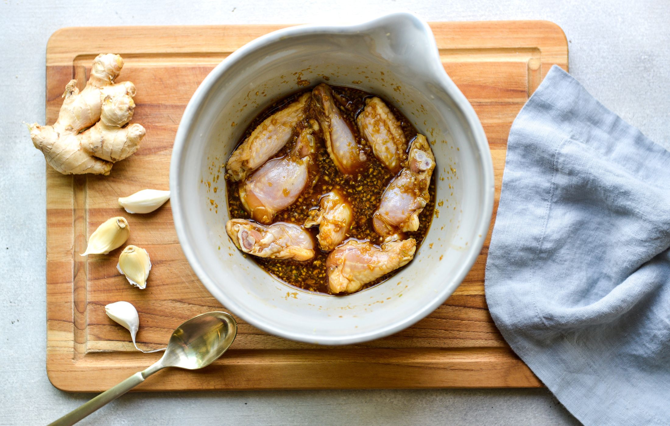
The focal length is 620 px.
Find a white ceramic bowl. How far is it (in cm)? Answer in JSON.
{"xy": [368, 69], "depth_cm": 44.4}
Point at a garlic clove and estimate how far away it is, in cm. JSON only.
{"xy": [126, 320], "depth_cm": 47.7}
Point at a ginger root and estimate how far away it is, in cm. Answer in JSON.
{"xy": [92, 123], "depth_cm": 48.4}
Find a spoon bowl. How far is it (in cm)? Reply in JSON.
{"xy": [199, 341], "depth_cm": 47.9}
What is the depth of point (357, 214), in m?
0.47
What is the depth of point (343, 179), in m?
0.48
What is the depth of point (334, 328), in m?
0.43
